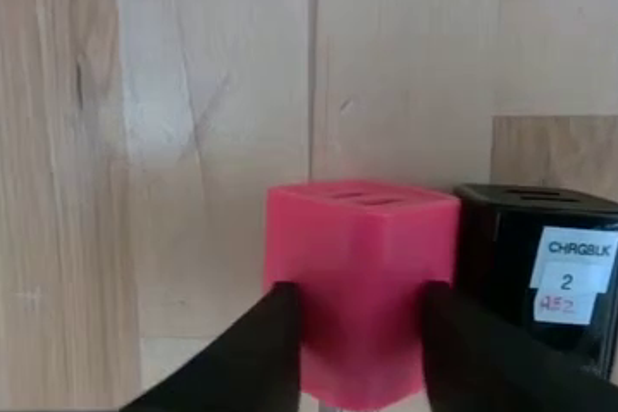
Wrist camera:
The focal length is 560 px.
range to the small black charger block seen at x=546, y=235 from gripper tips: 3.7 cm
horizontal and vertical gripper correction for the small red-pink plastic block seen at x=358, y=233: Left by 0.3 cm / up by 2.0 cm
